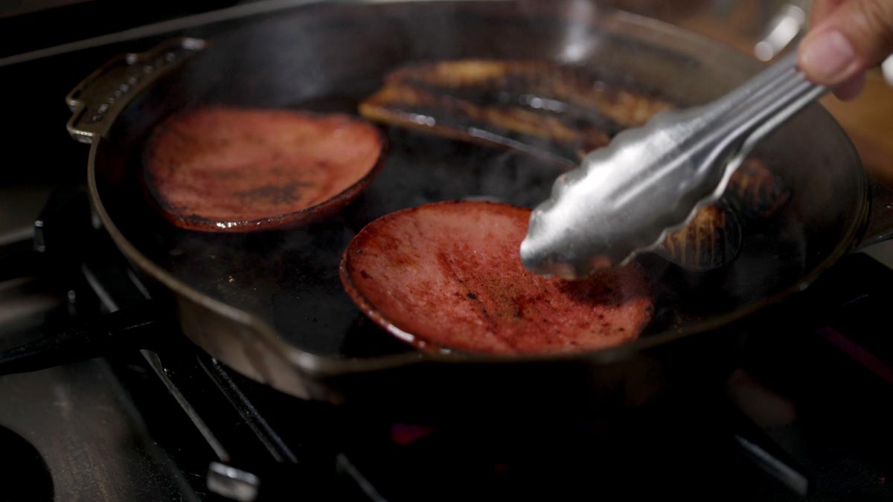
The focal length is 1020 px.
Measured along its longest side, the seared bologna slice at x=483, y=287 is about 0.11 metres.
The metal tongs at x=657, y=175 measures 0.04 metres across.
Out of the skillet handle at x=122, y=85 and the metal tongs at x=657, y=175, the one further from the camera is the skillet handle.
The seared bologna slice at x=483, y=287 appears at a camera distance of 0.37 metres.
